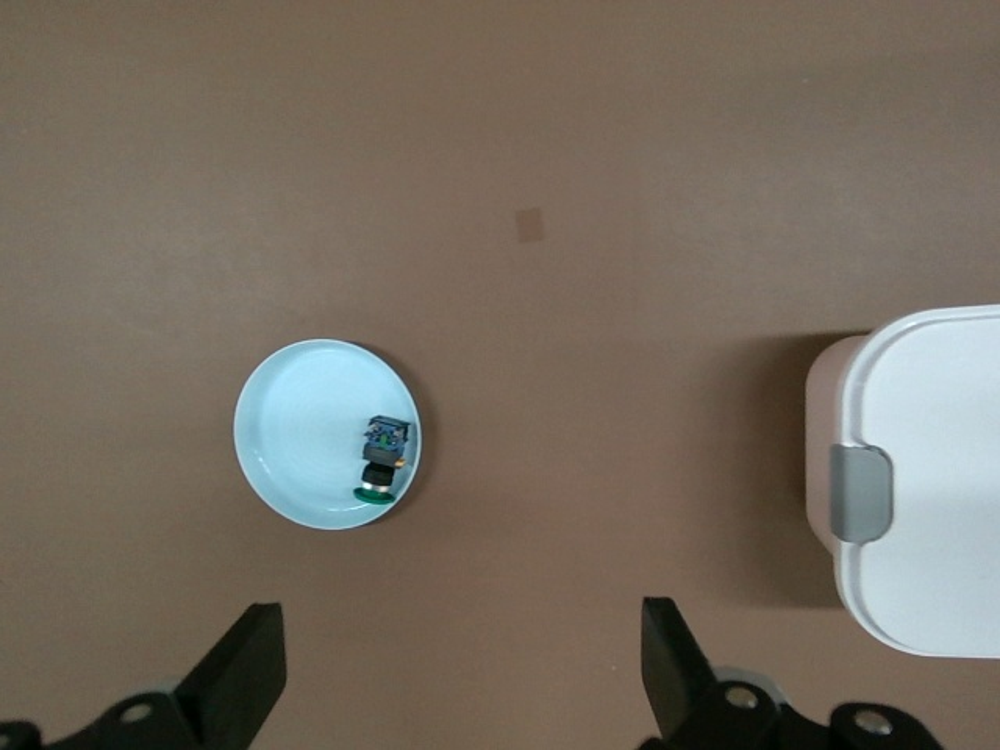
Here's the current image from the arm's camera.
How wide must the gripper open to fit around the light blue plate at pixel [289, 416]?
about 7.3 inches
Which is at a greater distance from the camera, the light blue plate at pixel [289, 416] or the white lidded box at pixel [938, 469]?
the light blue plate
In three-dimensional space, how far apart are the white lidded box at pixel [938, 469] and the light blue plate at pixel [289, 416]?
about 20.9 inches
